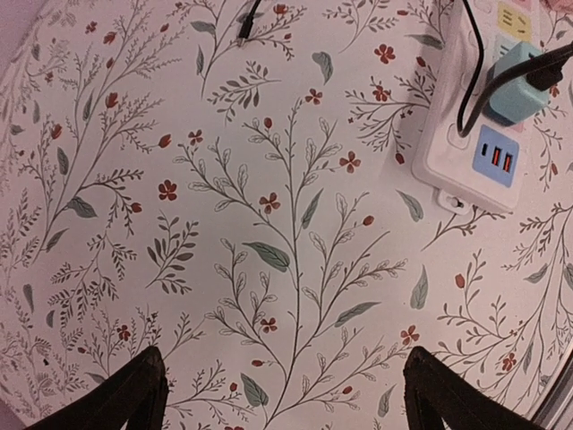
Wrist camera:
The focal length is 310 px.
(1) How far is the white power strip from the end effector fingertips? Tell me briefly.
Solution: Distance is 154 millimeters.
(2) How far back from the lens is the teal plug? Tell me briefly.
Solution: Around 133 millimeters.
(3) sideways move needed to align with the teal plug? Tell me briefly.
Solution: Roughly 133 millimeters to the right for the teal plug.
